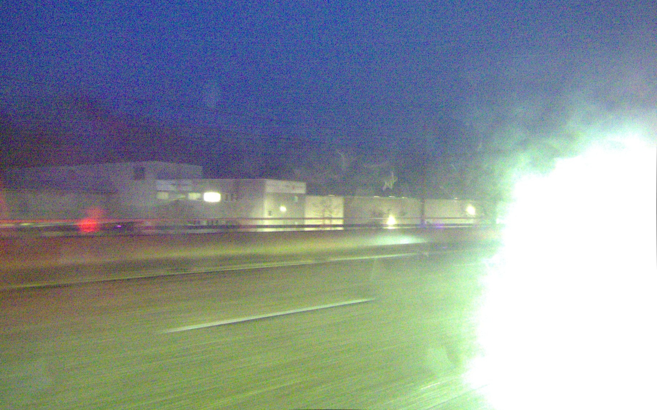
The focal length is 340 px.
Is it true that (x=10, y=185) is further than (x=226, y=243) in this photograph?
Yes

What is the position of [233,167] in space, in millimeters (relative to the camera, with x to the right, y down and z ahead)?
(-12536, -4940, 43522)

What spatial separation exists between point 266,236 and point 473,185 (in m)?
43.9

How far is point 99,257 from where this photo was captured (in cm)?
656

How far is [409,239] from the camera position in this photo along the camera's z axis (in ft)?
35.5

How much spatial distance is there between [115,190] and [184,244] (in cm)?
6548

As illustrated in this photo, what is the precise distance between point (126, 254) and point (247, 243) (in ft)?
8.12

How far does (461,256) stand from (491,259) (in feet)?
2.67

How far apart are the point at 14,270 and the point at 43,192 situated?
6122cm

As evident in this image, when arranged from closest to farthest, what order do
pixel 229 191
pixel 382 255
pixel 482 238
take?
pixel 382 255, pixel 482 238, pixel 229 191

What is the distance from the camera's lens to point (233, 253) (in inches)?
311

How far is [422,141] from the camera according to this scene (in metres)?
34.2

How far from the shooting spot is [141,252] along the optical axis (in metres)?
6.92

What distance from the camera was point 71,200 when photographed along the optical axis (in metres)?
55.8

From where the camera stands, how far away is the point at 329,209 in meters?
50.4

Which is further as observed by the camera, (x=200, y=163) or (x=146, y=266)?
(x=200, y=163)

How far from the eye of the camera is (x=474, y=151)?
2884 cm

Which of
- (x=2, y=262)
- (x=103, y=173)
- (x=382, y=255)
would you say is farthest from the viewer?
(x=103, y=173)

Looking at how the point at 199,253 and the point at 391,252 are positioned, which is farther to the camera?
the point at 391,252

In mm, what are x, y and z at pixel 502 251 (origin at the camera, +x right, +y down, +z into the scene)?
(5780, 1421, 11370)

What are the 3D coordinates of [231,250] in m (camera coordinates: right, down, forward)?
(-2.33, 0.96, 7.88)

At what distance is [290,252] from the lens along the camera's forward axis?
338 inches

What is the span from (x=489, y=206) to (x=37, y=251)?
5069 cm
